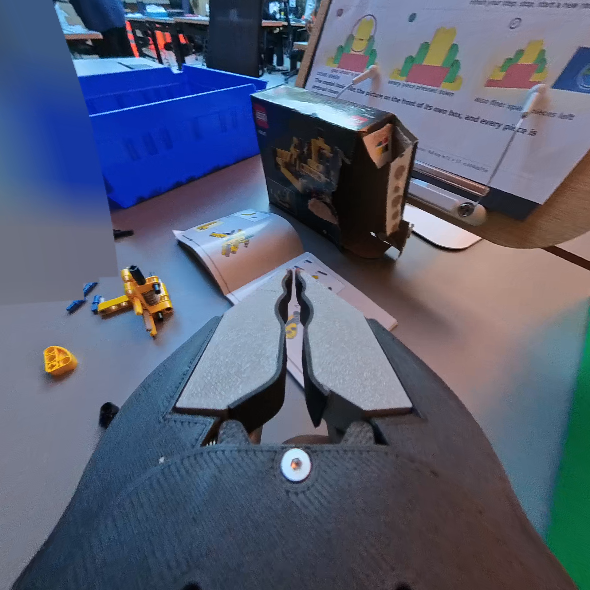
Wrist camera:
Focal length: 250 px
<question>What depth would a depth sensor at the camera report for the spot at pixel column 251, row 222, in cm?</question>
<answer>27.3</answer>
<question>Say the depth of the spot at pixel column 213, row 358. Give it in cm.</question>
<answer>7.8</answer>
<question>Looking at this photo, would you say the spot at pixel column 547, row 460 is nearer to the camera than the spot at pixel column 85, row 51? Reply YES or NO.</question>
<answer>YES</answer>
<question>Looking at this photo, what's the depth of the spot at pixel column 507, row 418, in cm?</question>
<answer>16.8</answer>
